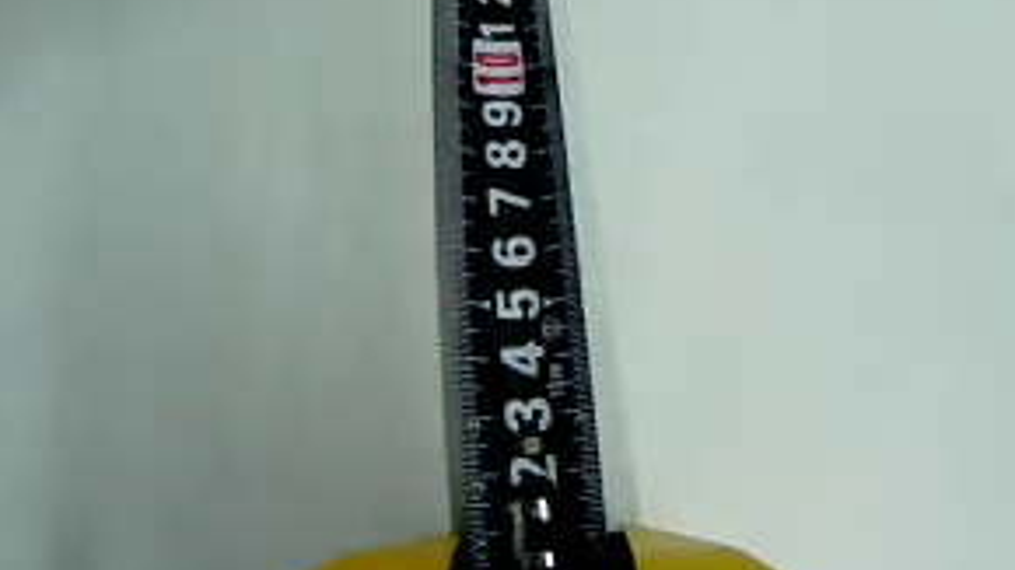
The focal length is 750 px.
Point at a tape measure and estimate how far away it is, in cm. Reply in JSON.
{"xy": [526, 431], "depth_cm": 12.1}
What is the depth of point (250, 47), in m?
0.17
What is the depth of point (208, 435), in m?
0.14
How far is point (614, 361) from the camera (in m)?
0.14
